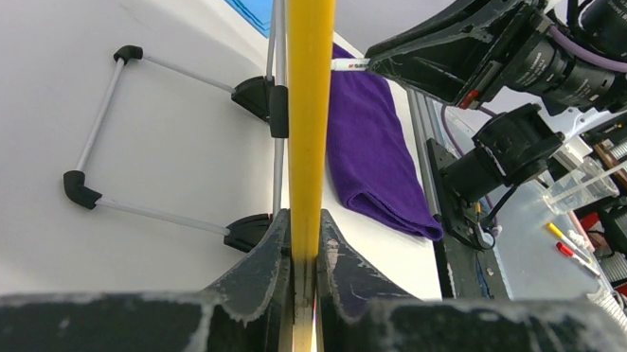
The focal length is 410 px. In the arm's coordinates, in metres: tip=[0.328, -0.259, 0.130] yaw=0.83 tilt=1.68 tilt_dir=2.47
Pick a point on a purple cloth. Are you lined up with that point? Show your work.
Purple cloth: at (372, 167)
Going straight down, the gripper lands at: (171, 338)
Offset right in the picture ~ 0.171 m
Offset up in the picture ~ 0.225 m
Picture right, in the arm's axes = (cos(yaw), sin(yaw)) = (cos(0.83), sin(0.83)) = (0.675, 0.738)
Picture up, in the arm's axes = (-sin(yaw), cos(yaw)) = (-0.738, 0.675)
Move = offset right * picture right + offset up * picture up = 0.171 * (0.675, 0.738) + 0.225 * (-0.738, 0.675) = (-0.051, 0.278) m
Goal = tip + move = (0.328, -0.259) + (-0.051, 0.278) = (0.277, 0.019) m
Distance to move = sqrt((-0.051)**2 + 0.278**2) = 0.283 m
Lined up (within 0.02 m)? 0.283 >= 0.02, so no
